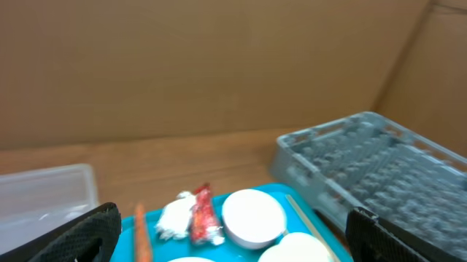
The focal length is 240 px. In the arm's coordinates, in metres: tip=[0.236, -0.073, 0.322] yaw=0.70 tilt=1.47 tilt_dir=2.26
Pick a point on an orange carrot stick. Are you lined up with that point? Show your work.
Orange carrot stick: at (141, 237)
Where the gripper would land, going straight down: below the image
Gap right in the image ≈ -0.101 m
Gap up in the image ≈ 0.181 m
Image right, in the arm's axes = (cos(yaw), sin(yaw)) = (cos(0.70), sin(0.70)) = (0.765, 0.644)
Image up, in the arm's axes = (-sin(yaw), cos(yaw)) = (-0.644, 0.765)
Move = gap right × image right + gap up × image up = -0.101 × (0.765, 0.644) + 0.181 × (-0.644, 0.765) = (-0.194, 0.073) m
Target = tip + move = (0.236, -0.073) + (-0.194, 0.073) = (0.042, 0.000) m
Length of the move = √((-0.194)² + 0.073²) = 0.207 m
Lined up (within 0.02 m)? 0.207 ≥ 0.02, so no
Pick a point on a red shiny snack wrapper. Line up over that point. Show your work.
Red shiny snack wrapper: at (206, 233)
Where the gripper would land, going straight down: below the image
Gap right in the image ≈ 0.007 m
Gap up in the image ≈ 0.207 m
Image right, in the arm's axes = (cos(yaw), sin(yaw)) = (cos(0.70), sin(0.70)) = (0.765, 0.644)
Image up, in the arm's axes = (-sin(yaw), cos(yaw)) = (-0.644, 0.765)
Move = gap right × image right + gap up × image up = 0.007 × (0.765, 0.644) + 0.207 × (-0.644, 0.765) = (-0.128, 0.163) m
Target = tip + move = (0.236, -0.073) + (-0.128, 0.163) = (0.108, 0.090) m
Length of the move = √((-0.128)² + 0.163²) = 0.207 m
Lined up before moving (within 0.02 m)? 0.207 ≥ 0.02, so no
